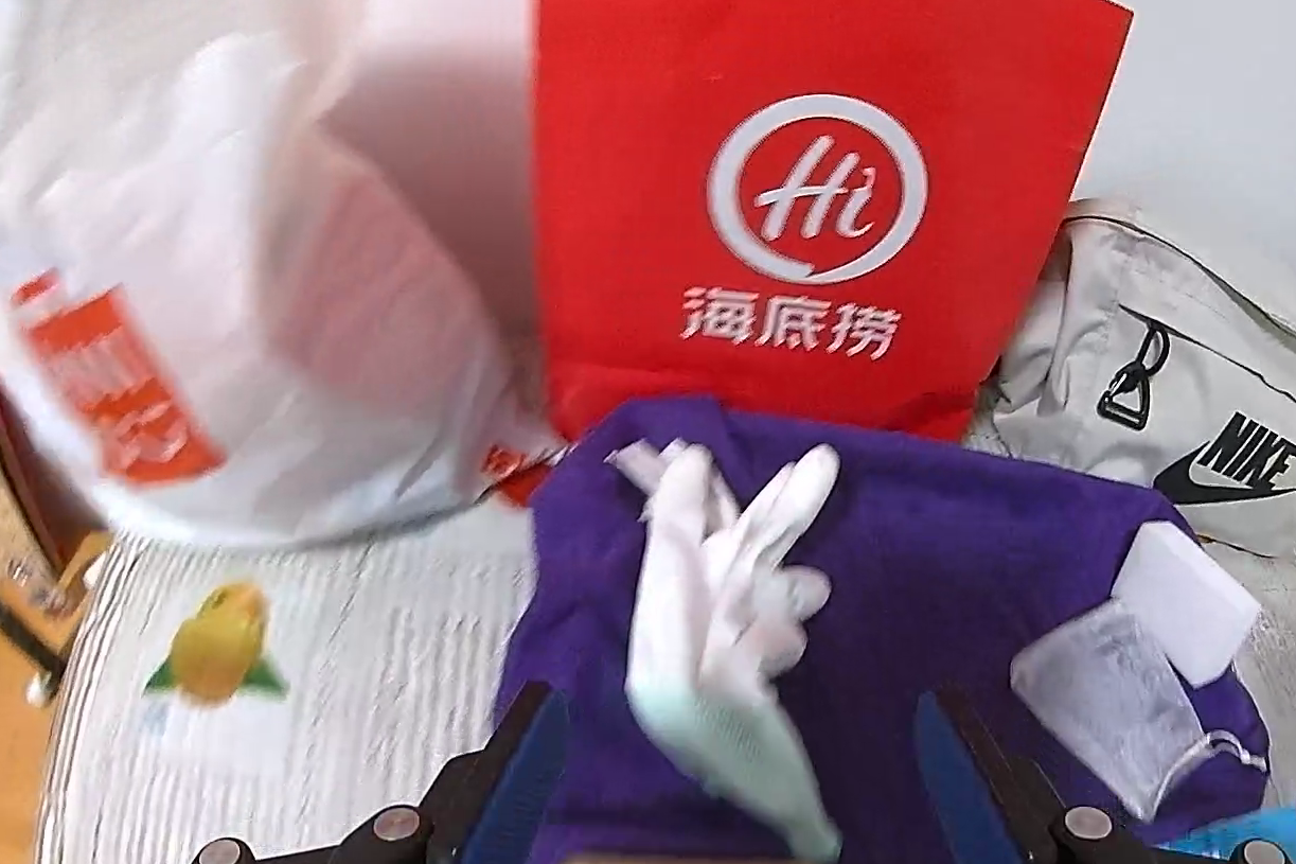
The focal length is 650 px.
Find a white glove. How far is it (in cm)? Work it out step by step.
Location: (732, 576)
Edge pixels: (627, 654), (801, 654)
Size in pixels = 801 - 627 = 174 px
Real size ≈ 6.7 cm
Distance = focal length · real size / size in pixels = 650 · 6.7 / 174 = 25.0 cm
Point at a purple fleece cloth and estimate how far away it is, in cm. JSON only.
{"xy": [891, 554], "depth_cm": 32.5}
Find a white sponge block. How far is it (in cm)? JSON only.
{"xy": [1193, 607], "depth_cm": 27.7}
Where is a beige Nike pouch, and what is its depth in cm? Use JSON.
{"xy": [1199, 385], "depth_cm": 31.2}
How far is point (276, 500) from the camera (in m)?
0.218
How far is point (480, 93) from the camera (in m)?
0.268
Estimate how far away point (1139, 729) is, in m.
0.269
